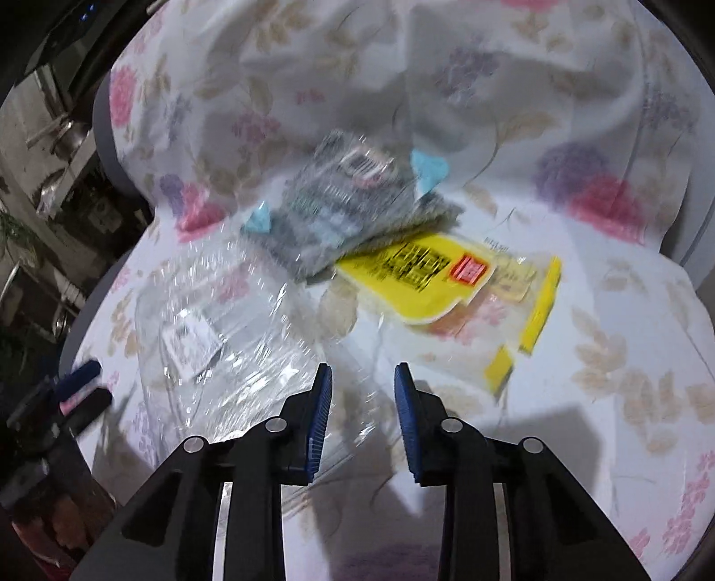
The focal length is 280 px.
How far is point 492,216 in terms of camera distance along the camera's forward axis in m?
0.211

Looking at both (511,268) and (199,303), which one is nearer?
(511,268)

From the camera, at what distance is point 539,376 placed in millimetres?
125

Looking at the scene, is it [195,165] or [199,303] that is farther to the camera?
[195,165]

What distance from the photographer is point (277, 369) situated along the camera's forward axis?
15.9 cm

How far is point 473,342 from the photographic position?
0.147 metres

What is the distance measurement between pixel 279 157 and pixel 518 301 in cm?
25.7

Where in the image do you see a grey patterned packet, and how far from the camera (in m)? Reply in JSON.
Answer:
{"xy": [344, 215], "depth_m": 0.190}

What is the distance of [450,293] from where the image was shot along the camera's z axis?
0.161 meters

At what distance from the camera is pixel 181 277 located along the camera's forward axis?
0.255m

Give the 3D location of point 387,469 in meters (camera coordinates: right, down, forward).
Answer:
(0.013, 0.079, 0.116)

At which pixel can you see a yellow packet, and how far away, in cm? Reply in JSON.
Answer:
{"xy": [429, 277], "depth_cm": 17.5}

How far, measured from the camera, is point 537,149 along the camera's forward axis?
175 millimetres

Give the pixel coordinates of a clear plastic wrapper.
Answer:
[215,340]

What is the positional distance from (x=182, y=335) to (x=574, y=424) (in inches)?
10.94

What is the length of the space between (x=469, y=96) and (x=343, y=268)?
0.577ft

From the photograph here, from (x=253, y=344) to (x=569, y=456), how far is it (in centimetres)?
20.1

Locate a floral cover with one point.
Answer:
(626, 313)

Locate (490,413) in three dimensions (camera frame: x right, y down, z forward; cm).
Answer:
(6.7, 5.5, 12.1)

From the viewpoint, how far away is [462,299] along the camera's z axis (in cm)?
15.5

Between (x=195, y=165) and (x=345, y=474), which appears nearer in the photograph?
(x=345, y=474)
